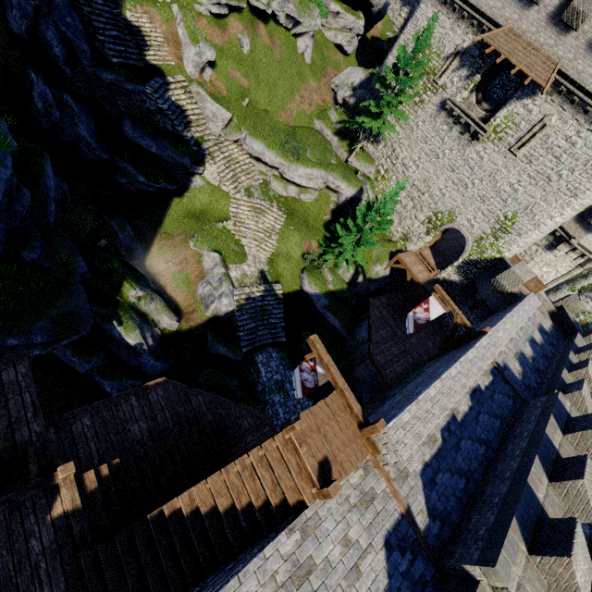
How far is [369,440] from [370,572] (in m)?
2.93

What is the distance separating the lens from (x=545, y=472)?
966 cm

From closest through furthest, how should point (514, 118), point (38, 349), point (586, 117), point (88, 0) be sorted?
point (38, 349) < point (88, 0) < point (586, 117) < point (514, 118)

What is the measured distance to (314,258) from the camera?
75.2 ft

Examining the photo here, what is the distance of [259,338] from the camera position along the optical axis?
2017 centimetres

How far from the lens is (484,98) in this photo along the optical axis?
22.0 meters

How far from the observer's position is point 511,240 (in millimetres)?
21984

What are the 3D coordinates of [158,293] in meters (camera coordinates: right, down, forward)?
(-8.30, -0.14, 17.89)

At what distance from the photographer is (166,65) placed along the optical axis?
19047mm

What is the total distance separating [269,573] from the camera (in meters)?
6.20

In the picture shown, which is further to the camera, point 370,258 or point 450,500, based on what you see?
point 370,258

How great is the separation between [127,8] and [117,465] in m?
24.3

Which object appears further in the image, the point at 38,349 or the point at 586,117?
the point at 586,117

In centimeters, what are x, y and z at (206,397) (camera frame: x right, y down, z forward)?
(-405, 459, 1342)

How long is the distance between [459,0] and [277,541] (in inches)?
1288

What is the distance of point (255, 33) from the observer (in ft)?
75.8

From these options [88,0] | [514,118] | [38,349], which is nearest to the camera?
[38,349]

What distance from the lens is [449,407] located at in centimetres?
1020

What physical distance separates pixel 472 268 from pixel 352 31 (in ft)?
88.6

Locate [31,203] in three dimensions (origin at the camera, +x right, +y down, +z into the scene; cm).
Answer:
(-1103, -385, 1237)

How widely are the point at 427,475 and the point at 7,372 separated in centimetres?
1331

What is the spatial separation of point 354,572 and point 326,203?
76.5 feet

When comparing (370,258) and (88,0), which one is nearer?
(88,0)
